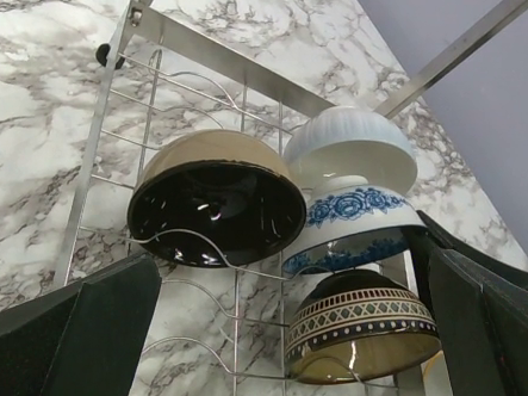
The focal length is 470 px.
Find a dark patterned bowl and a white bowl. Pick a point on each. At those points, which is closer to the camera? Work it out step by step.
Dark patterned bowl: pixel (360, 323), depth ≈ 28.9 cm
White bowl: pixel (347, 141), depth ≈ 35.3 cm
Comparison: 28.9 < 35.3
Answer: dark patterned bowl
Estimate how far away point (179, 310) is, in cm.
34.9
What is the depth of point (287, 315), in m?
0.412
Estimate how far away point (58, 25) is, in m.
0.392
